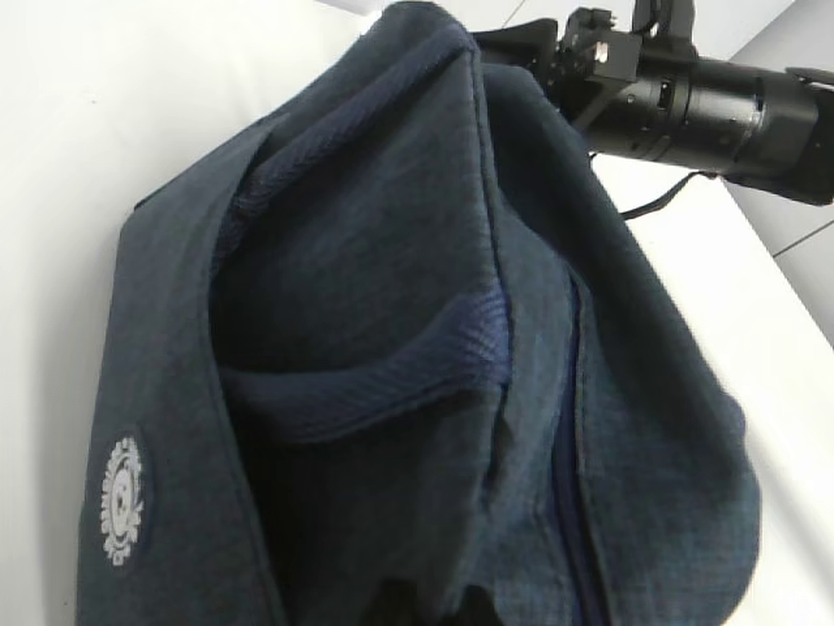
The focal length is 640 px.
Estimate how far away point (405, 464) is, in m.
0.127
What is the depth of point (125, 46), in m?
0.374
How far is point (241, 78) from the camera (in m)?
0.424
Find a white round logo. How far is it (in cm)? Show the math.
Pixel: (123, 505)
Edges: (119, 566), (125, 437)
Size in pixels = √((125 − 119)² + (566 − 437)²) = 129 px
Actual size ≈ 3.5 cm
Distance from the camera = focal length × actual size ÷ size in pixels = 640 × 3.5 ÷ 129 = 17.4 cm
